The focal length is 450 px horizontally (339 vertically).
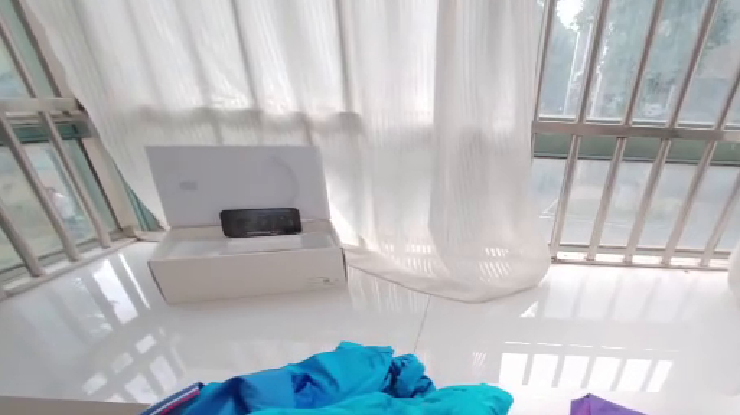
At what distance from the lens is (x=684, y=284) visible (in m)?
1.009

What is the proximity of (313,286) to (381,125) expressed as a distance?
47.4cm

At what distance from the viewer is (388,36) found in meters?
0.990

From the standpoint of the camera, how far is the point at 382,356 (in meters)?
0.508

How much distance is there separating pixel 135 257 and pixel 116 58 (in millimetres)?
714

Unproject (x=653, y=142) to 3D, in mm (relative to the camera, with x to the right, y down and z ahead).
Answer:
(628, -197, 963)

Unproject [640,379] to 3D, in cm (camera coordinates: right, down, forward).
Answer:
(83.7, 68.9, 114.1)

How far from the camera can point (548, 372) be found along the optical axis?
1.256 m

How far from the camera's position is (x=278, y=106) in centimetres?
112.0

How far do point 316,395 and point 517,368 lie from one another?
107.5cm

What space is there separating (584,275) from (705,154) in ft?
1.521

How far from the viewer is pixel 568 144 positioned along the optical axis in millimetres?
1012

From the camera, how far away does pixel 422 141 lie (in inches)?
39.04

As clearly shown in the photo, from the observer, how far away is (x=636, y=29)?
3.087ft

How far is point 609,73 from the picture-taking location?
0.956 metres

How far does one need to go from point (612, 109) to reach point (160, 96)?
0.957 meters

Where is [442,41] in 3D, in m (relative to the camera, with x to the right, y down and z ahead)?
(0.148, -0.390, 0.948)

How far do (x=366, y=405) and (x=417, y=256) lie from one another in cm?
66.5
